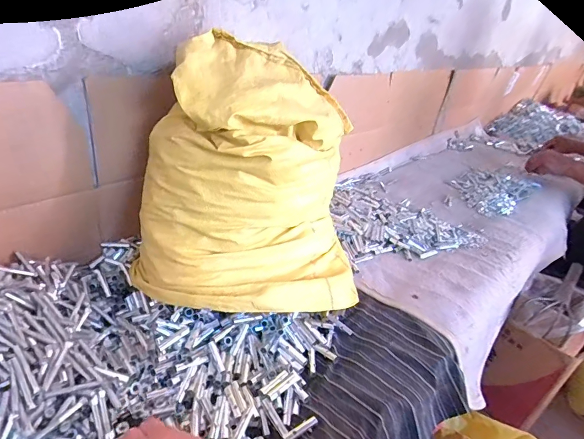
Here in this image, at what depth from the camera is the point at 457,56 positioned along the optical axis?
124.2 centimetres

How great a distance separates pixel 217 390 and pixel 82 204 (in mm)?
336

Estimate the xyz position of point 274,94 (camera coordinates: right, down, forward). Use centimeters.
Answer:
(-2.2, -15.9, 47.9)

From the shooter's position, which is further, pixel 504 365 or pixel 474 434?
pixel 504 365

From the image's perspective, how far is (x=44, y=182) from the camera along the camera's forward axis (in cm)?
50.5

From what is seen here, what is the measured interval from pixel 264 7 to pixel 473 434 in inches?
34.70

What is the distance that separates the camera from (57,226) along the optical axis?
0.551 metres

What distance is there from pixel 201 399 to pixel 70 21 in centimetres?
47.8

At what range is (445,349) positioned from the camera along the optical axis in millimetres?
572

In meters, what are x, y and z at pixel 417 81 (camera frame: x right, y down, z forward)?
(0.376, -0.414, 1.130)

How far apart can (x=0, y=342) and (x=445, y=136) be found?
55.86 inches

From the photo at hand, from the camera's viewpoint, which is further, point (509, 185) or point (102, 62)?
point (509, 185)

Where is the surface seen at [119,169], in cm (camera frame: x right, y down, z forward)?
(-26.7, -7.7, 58.3)

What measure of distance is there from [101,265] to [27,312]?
0.506 ft

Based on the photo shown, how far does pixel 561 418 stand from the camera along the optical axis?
1004mm

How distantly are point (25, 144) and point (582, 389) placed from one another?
5.031 feet

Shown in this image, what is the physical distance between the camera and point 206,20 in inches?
23.00

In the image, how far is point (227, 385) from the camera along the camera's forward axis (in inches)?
18.11

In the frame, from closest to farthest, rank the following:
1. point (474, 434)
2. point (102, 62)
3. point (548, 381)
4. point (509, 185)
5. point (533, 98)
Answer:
point (102, 62) → point (474, 434) → point (548, 381) → point (509, 185) → point (533, 98)

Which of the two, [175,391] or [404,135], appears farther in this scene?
[404,135]

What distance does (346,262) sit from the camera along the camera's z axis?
0.642m

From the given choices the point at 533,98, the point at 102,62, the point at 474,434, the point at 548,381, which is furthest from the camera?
the point at 533,98

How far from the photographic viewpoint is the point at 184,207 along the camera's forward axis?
49.2 centimetres
